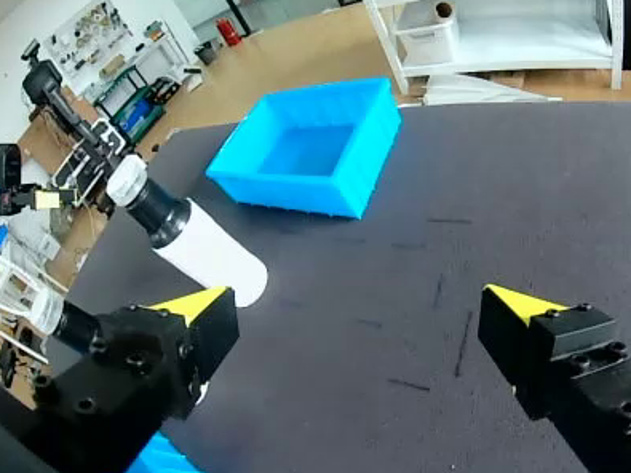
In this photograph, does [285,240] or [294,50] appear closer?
[285,240]

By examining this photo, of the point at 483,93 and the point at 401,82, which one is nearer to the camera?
the point at 483,93

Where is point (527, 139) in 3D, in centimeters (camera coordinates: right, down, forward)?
(23.0, -9.9, 30.5)

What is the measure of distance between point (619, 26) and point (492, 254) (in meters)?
1.345

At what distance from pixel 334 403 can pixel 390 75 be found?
6.526 feet

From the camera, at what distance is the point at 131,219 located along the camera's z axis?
2.235ft

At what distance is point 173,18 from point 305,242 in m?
5.262

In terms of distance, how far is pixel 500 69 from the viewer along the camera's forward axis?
47.80 inches

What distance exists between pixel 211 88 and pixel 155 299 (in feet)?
11.357

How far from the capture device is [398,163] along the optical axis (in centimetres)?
38.3

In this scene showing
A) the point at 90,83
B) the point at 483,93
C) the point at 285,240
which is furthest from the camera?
the point at 90,83

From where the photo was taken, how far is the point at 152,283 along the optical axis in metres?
0.507

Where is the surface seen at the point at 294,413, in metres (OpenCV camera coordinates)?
(-0.025, 0.165, 0.284)

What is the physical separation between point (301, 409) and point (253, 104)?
2.635 metres

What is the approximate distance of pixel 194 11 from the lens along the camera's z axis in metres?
3.960

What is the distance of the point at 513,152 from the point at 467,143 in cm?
5.8

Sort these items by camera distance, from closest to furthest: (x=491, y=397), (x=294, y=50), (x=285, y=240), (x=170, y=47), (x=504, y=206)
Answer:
(x=491, y=397)
(x=504, y=206)
(x=285, y=240)
(x=294, y=50)
(x=170, y=47)

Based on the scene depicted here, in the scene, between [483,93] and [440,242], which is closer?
[440,242]

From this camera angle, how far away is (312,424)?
0.271 m

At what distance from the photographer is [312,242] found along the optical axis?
0.388 metres

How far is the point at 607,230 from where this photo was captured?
0.215 metres

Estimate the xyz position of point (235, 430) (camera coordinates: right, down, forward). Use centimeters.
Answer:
(-8.8, 20.1, 30.0)

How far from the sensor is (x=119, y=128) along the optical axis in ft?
11.193
